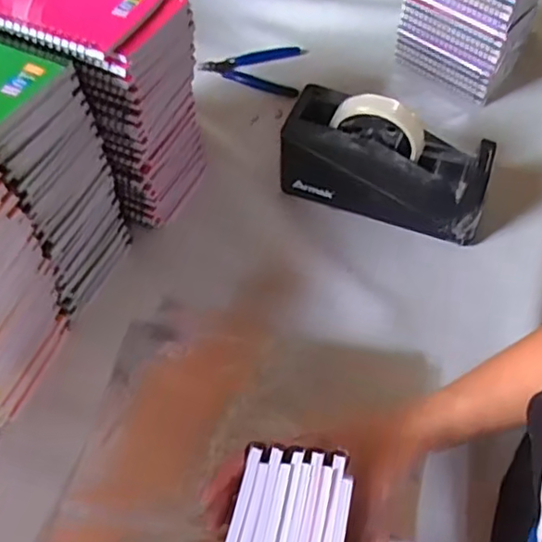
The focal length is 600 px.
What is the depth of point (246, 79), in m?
0.732
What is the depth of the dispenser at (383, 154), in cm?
59.1
